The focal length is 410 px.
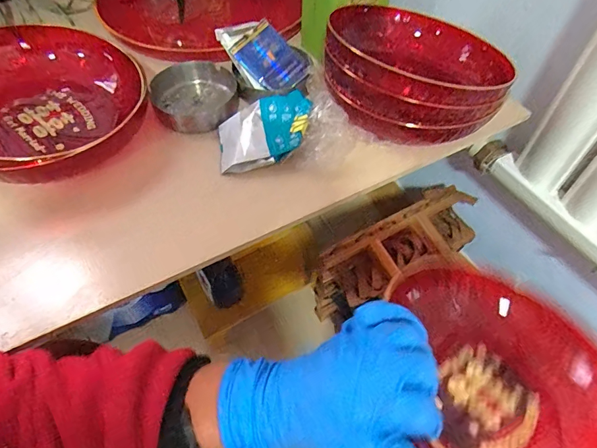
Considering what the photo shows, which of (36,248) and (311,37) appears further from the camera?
(311,37)

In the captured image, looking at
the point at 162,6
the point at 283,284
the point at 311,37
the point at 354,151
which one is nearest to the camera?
the point at 354,151

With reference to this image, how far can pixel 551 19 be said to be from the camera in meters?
0.562

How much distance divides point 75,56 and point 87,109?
6.7 cm

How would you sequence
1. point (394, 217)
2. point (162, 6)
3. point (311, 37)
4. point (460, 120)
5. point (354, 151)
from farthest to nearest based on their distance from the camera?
point (394, 217) > point (162, 6) > point (311, 37) > point (354, 151) > point (460, 120)

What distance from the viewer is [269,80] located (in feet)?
1.592

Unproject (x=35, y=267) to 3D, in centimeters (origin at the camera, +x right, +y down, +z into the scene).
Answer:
(-30.4, 5.0, 47.3)

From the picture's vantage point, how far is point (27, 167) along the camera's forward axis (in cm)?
37.7

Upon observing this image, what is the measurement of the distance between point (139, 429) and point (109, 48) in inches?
16.13

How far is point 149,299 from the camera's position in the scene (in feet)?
2.618

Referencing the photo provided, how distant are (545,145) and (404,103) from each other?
0.909 ft

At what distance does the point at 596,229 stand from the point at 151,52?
0.621 metres

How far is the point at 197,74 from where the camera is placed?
19.92 inches

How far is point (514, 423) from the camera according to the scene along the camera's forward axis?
0.314 m

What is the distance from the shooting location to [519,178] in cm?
59.6

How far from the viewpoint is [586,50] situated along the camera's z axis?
463 millimetres

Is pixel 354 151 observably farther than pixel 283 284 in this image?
No

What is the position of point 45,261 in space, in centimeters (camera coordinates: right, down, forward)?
(-29.1, 4.4, 47.0)

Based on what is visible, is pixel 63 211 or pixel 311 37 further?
pixel 311 37

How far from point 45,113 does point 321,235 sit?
1.896 ft

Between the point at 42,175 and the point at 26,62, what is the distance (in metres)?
0.167

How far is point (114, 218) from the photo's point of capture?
46.2cm

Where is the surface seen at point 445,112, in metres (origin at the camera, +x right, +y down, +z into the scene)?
(0.142, -0.107, 0.394)
